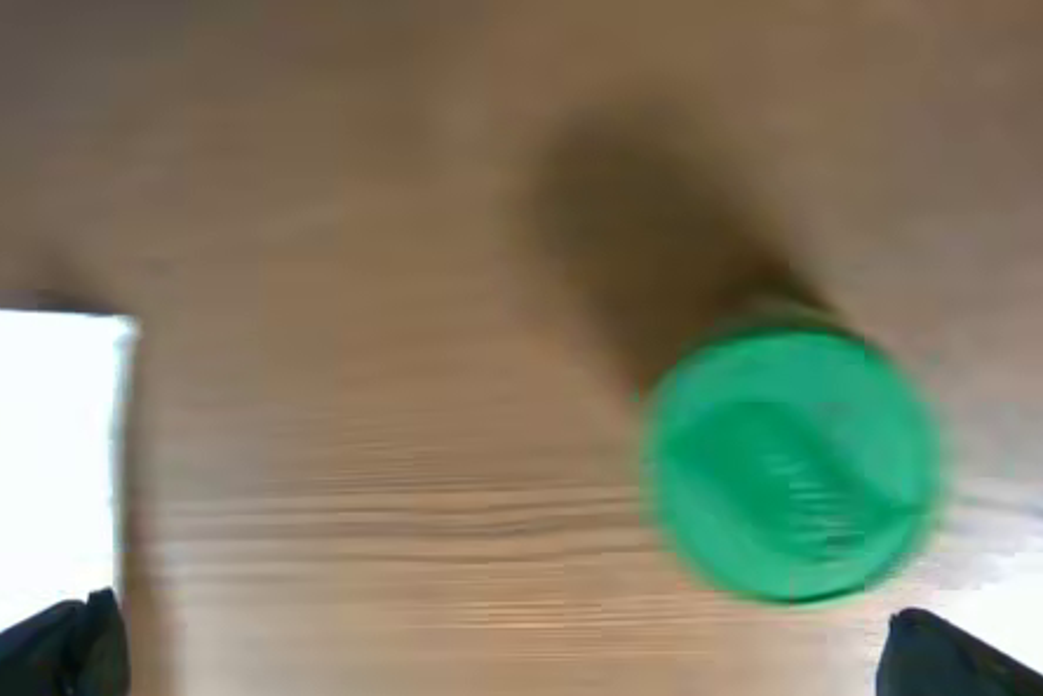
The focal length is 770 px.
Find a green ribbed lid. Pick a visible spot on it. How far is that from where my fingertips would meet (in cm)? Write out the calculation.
Where the fingertips would meet: pixel (480, 651), depth ≈ 9.5 cm
Green ribbed lid: pixel (795, 464), depth ≈ 16.7 cm
Ahead = object depth − fingertip depth = 16.7 − 9.5 = 7.2 cm
Right of the fingertips ≈ 6.9 cm
Down from the fingertips ≈ -1.4 cm
Total distance = √(ahead² + right² + down²) = √(7.2² + 6.9² + (-1.4)²) = 10.1 cm
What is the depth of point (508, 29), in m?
0.251
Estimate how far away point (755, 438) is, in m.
0.169
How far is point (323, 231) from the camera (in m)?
0.282
